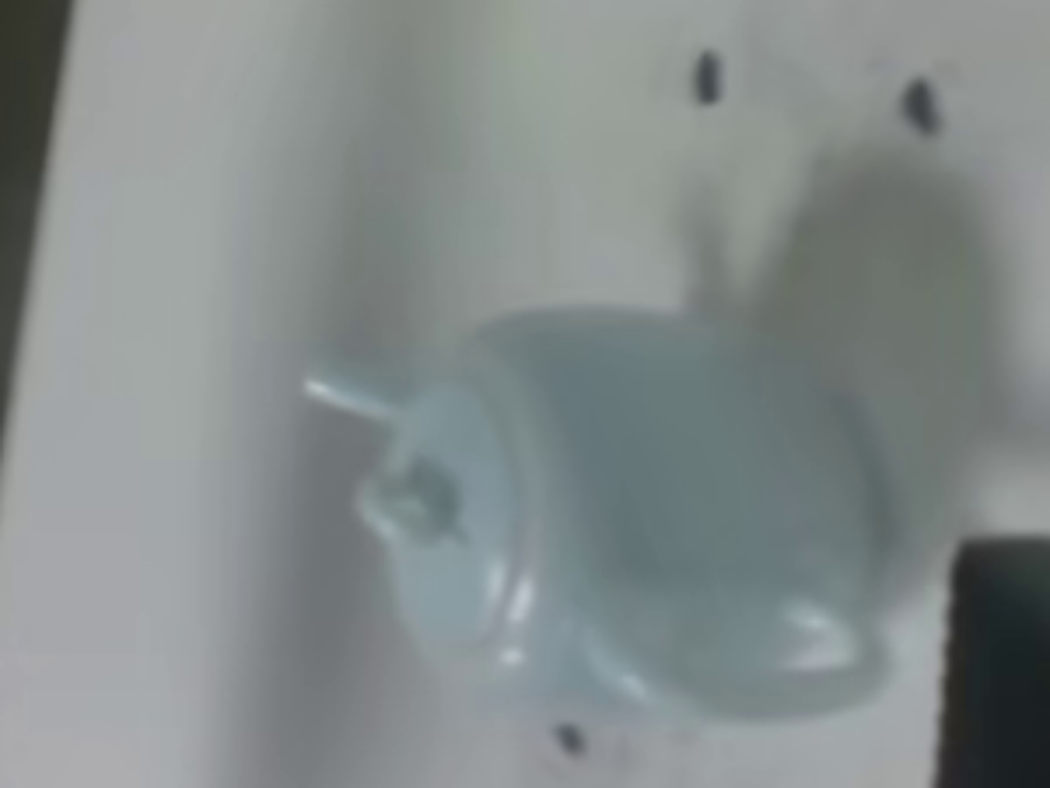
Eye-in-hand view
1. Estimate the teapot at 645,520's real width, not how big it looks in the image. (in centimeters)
9
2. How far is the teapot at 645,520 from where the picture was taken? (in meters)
0.34
